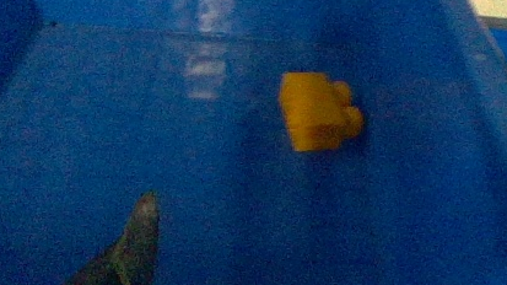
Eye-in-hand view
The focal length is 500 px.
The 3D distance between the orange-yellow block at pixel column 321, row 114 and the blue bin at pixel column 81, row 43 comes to 245 mm.
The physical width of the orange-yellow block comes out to 61 mm.
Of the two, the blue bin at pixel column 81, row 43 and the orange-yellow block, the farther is the blue bin.
